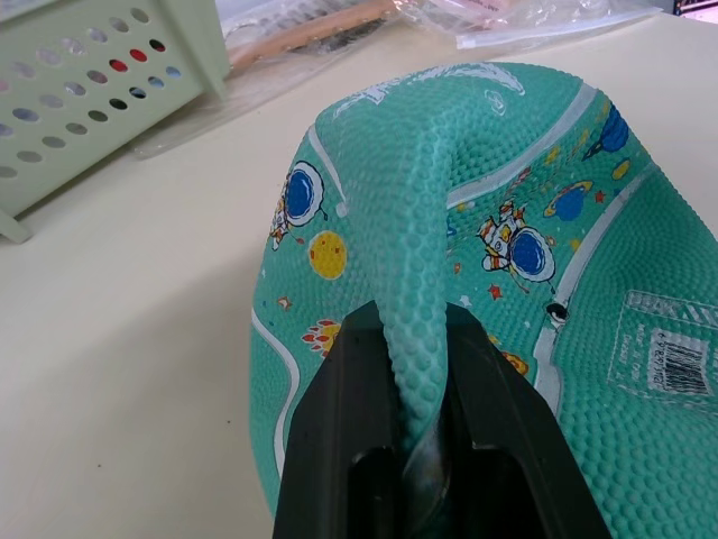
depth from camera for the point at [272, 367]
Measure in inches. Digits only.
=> 5.1
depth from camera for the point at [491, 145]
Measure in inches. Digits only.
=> 3.9
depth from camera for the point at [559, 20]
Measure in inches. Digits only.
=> 17.8
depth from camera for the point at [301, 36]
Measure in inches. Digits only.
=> 17.0
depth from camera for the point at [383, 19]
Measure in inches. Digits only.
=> 18.5
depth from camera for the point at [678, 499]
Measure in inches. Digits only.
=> 3.2
